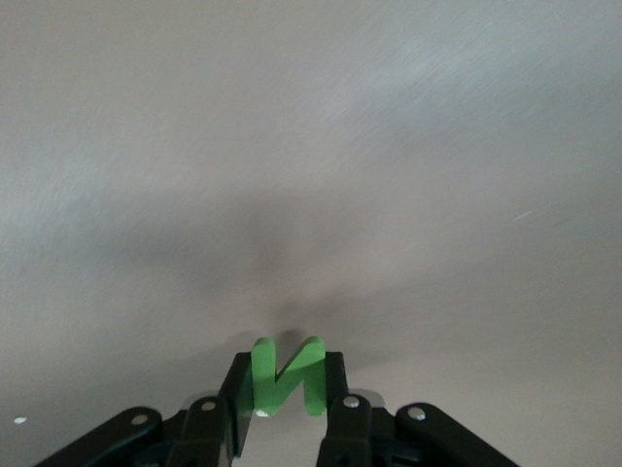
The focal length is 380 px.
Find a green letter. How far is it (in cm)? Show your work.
Location: (273, 388)
Endpoints: (253, 377), (325, 377)
Apparent size = 325 - 253 = 72 px
Actual size ≈ 2.9 cm
Distance from the camera = focal length · actual size / apparent size = 380 · 2.9 / 72 = 15.3 cm
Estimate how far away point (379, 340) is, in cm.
17.5
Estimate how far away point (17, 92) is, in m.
0.150
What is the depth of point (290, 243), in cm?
16.5
